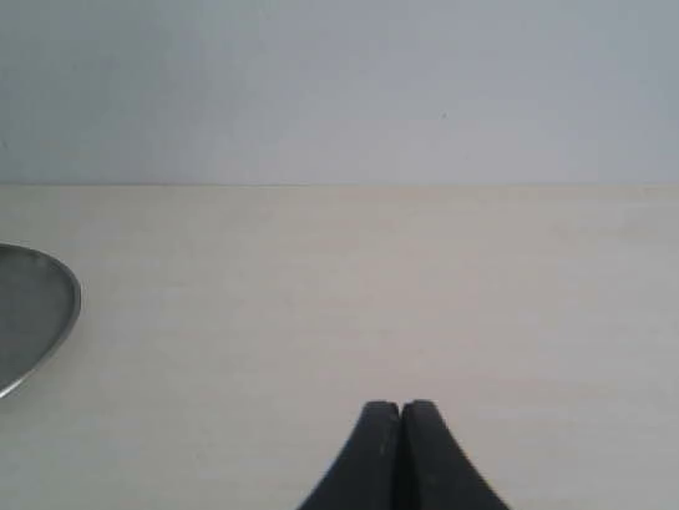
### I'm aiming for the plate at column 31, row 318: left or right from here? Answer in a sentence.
Measured against the claw, the plate at column 31, row 318 lies left.

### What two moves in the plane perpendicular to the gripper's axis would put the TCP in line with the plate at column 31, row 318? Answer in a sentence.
In the tool frame, pointing the fingers straight at the plate at column 31, row 318 calls for a shift of 0.255 m to the left and 0.111 m down.

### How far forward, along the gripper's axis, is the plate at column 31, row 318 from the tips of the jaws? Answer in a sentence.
Ignoring sideways offset, the plate at column 31, row 318 is ahead of the fingertips along the gripper's axis by 0.302 m.

